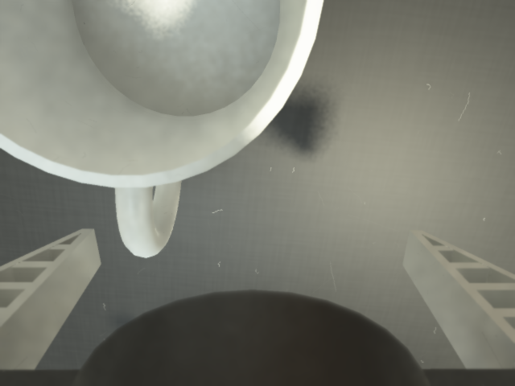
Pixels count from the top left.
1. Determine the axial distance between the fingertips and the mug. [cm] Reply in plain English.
5.8 centimetres in the pointing direction.
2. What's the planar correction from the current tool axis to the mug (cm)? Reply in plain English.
Go 4.5 centimetres left and 4.0 centimetres up.
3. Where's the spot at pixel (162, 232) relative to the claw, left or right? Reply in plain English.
Left, I think.
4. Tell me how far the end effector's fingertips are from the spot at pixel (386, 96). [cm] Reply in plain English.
Roughly 9.3 centimetres.
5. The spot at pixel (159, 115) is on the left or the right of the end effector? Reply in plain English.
From what I can see, left.
